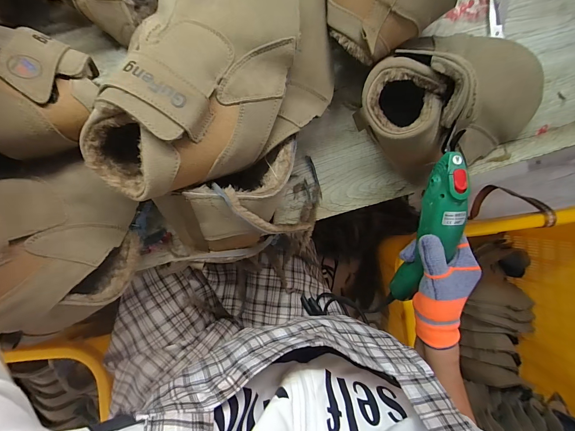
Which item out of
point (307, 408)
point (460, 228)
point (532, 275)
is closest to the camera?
point (307, 408)

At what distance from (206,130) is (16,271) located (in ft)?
0.71

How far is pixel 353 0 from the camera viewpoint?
0.951 feet

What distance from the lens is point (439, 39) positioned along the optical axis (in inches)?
15.50

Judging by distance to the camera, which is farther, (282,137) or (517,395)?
(517,395)

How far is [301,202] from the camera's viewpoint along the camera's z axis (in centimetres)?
40.7

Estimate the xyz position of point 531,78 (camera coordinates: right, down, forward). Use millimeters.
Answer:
(316, -178, 386)

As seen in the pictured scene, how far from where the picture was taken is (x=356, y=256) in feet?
3.00

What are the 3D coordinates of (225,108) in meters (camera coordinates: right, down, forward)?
(-0.058, -0.101, 0.282)

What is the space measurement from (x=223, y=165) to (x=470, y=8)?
402 millimetres

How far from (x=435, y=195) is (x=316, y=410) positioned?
241mm

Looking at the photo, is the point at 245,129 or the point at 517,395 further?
the point at 517,395

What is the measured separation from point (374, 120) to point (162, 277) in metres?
0.35

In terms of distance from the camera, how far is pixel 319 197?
406mm

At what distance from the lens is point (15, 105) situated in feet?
0.89

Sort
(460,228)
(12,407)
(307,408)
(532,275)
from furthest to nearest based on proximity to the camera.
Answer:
(532,275) → (460,228) → (307,408) → (12,407)

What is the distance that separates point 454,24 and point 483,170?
204 millimetres

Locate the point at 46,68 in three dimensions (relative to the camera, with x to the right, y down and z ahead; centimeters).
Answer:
(-23.4, -14.3, 29.1)

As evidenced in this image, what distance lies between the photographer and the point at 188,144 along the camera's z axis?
26.8cm

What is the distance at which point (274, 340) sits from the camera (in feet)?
0.89

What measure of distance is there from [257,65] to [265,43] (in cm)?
2.0

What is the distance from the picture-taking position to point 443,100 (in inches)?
12.25
